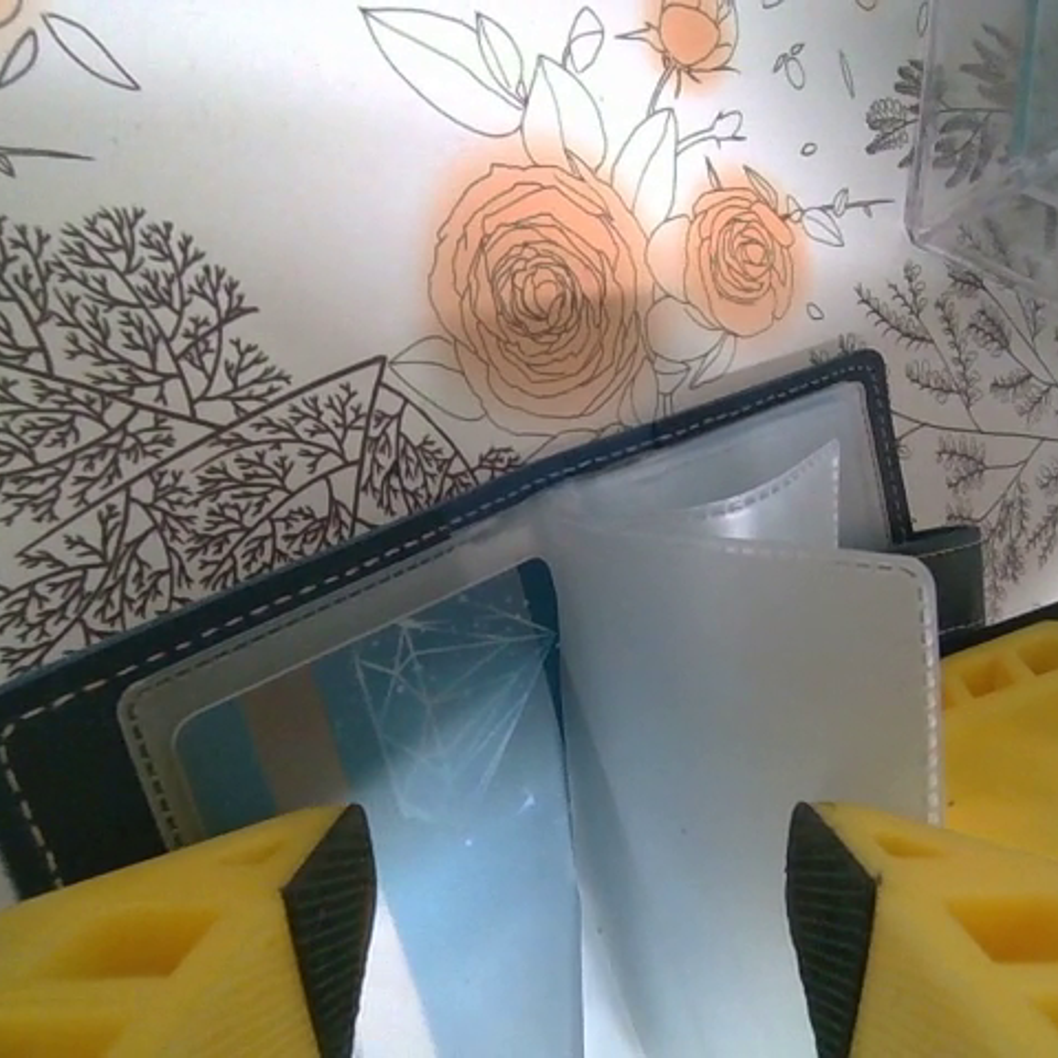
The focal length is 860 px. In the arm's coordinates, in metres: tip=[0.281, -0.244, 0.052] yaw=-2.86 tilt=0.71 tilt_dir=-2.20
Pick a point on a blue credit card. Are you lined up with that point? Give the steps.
Blue credit card: pixel (450, 730)
Going straight down, the gripper lands at: (443, 766)
Offset right in the image: about 0.002 m
Offset up in the image: about 0.006 m
Image right, in the arm's axes = (cos(yaw), sin(yaw)) = (cos(-2.86), sin(-2.86)) = (-0.961, -0.278)
Image up, in the arm's axes = (-sin(yaw), cos(yaw)) = (0.278, -0.961)
Move = offset right * image right + offset up * image up = 0.002 * (-0.961, -0.278) + 0.006 * (0.278, -0.961) = (0.000, -0.006) m
New position = tip + move = (0.281, -0.244) + (0.000, -0.006) = (0.281, -0.250) m
Distance to move = sqrt(0.000^2 + (-0.006)^2) = 0.006 m
Lined up (within 0.02 m)? 0.006 < 0.02, so yes
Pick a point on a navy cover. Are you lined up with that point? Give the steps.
Navy cover: pixel (76, 730)
Going straight down, the gripper lands at: (443, 766)
Offset right in the image: about -0.046 m
Offset up in the image: about 0.013 m
Image right, in the arm's axes = (cos(yaw), sin(yaw)) = (cos(-2.86), sin(-2.86)) = (-0.961, -0.278)
Image up, in the arm's axes = (-sin(yaw), cos(yaw)) = (0.278, -0.961)
Move = offset right * image right + offset up * image up = -0.046 * (-0.961, -0.278) + 0.013 * (0.278, -0.961) = (0.048, 0.000) m
New position = tip + move = (0.281, -0.244) + (0.048, 0.000) = (0.329, -0.244) m
Distance to move = sqrt(0.048^2 + 0.000^2) = 0.048 m
Lined up (within 0.02 m)? 0.048 >= 0.02, so no
